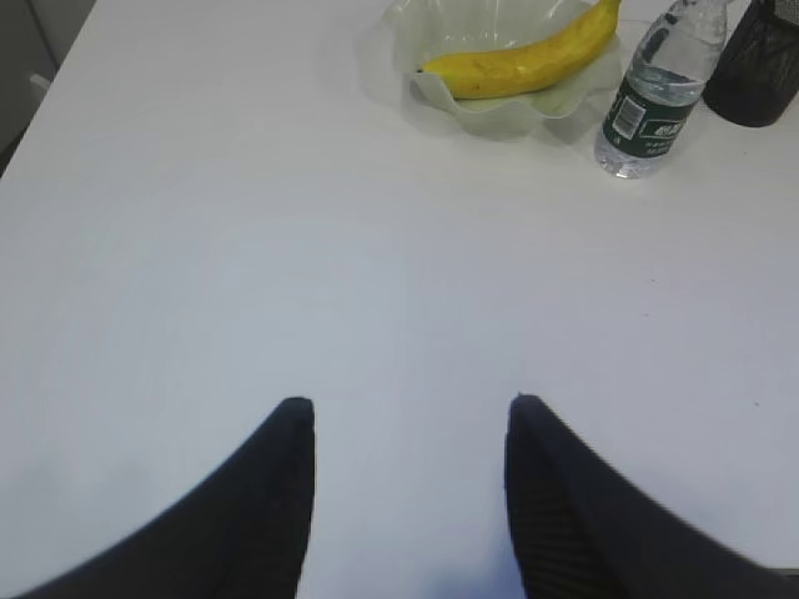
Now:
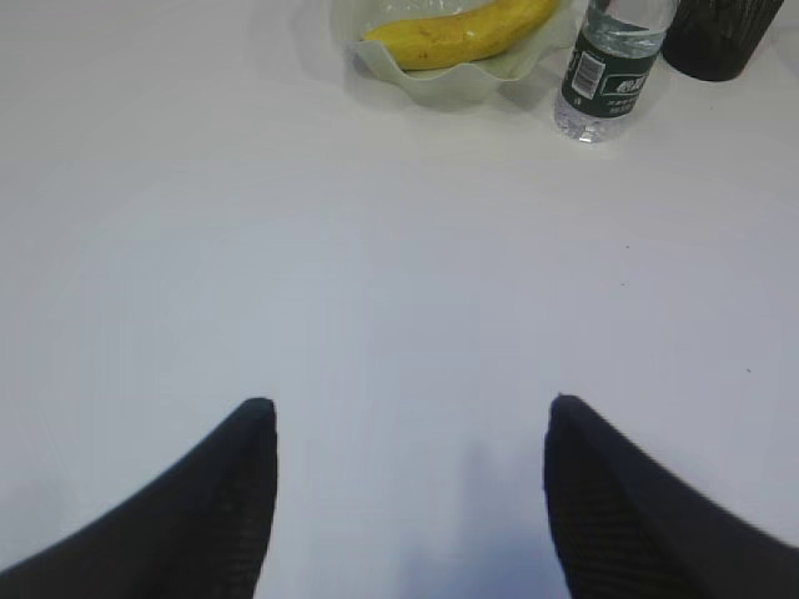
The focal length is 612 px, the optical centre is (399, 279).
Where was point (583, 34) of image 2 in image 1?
[627, 80]
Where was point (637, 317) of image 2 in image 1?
[657, 346]
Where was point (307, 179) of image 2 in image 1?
[362, 195]
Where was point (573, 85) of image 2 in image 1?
[614, 125]
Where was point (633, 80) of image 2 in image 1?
[671, 125]
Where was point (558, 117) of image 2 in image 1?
[598, 153]
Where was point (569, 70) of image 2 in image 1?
[612, 111]
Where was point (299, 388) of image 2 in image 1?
[345, 385]
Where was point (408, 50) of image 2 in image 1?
[462, 81]
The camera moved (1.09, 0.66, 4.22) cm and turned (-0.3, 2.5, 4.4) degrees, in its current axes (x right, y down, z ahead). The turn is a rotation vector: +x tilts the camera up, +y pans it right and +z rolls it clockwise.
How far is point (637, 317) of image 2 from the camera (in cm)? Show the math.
In image 1: (657, 346)
Lens distortion: small
Without the rotation = (657, 346) rotated by (0.3, -2.5, -4.4) degrees = (630, 323)
Shift in x = 630 - 637 = -7 px, too small to triangulate
Estimated depth ≈ 41.1 cm
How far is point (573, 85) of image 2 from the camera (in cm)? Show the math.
In image 1: (614, 125)
Lens distortion: small
Without the rotation = (614, 125) rotated by (0.3, -2.5, -4.4) degrees = (572, 109)
Shift in y = 109 - 85 = 24 px
Pixels from centre = 109 - 279 = -170 px
Depth = (focal length × move down - pixels from centre × move ahead) / shift = (612 × 0.66 - (-170) × 4.22) / 24 = (403.92 - (-717.4)) / 24 = 1121.32 / 24 = 46.7 cm
